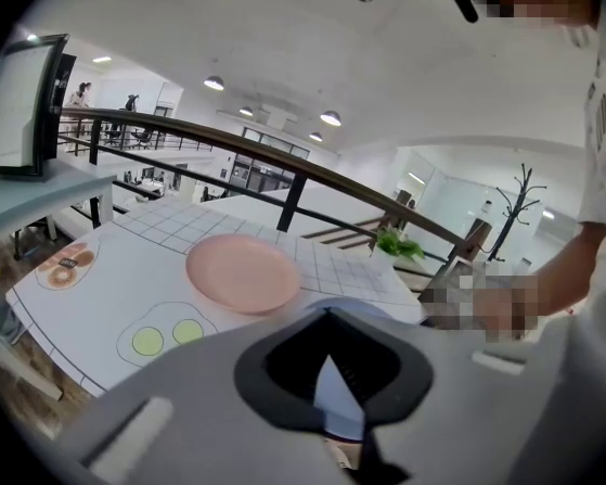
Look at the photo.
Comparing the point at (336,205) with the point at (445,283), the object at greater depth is the point at (336,205).
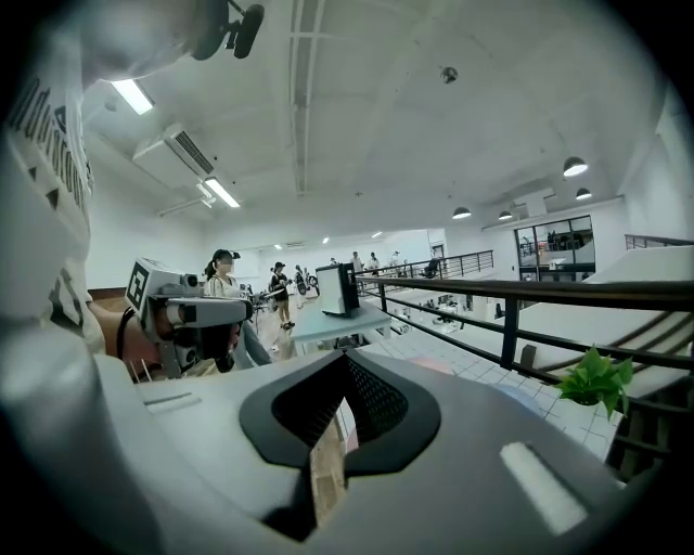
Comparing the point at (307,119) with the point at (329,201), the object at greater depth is the point at (329,201).
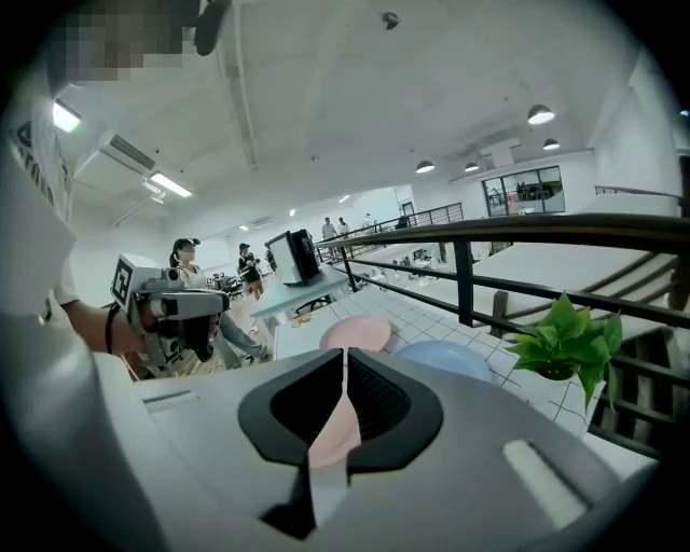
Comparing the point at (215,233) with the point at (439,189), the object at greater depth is the point at (439,189).
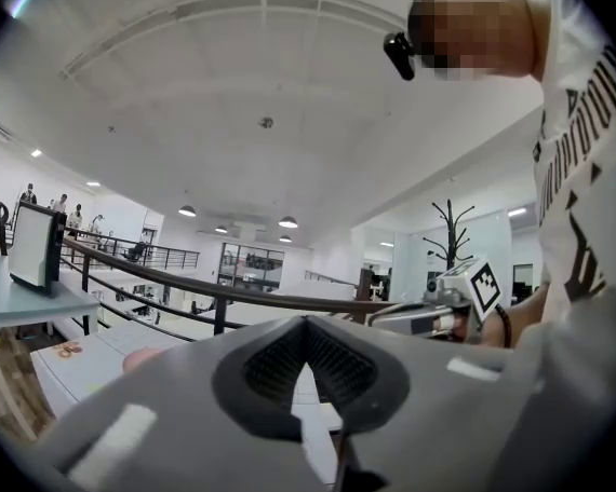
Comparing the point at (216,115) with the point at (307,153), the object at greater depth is the point at (307,153).
